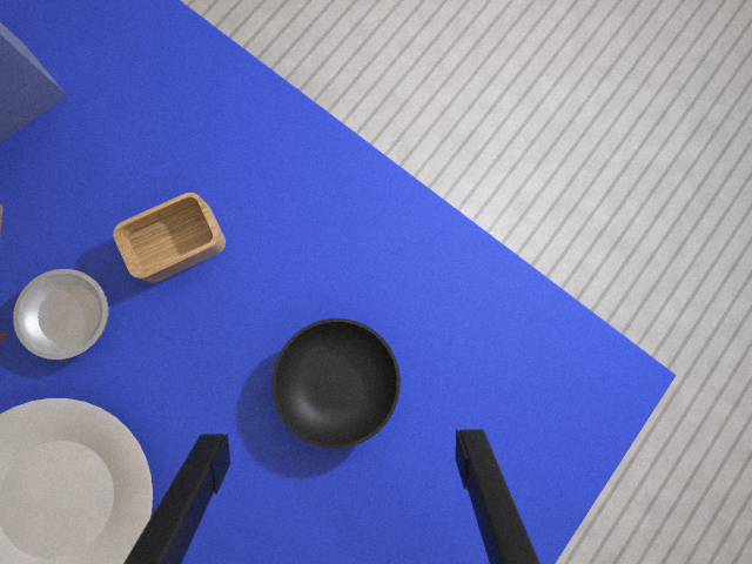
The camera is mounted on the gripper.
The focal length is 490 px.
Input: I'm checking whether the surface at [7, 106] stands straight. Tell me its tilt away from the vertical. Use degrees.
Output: 0
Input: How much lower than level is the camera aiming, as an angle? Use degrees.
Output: 81
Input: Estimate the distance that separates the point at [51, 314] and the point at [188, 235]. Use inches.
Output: 5.2
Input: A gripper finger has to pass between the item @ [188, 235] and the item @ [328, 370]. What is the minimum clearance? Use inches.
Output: 4.0
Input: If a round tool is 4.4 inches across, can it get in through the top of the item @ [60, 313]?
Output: No.
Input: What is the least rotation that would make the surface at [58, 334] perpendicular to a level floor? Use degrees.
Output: 90
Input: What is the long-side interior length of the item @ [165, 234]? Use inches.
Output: 2.8
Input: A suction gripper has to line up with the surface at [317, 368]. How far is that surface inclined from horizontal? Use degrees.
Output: 0
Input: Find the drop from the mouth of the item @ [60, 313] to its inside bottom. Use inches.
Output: 0.5
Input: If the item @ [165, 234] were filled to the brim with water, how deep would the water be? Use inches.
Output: 0.9
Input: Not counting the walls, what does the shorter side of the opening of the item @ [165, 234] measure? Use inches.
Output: 1.7
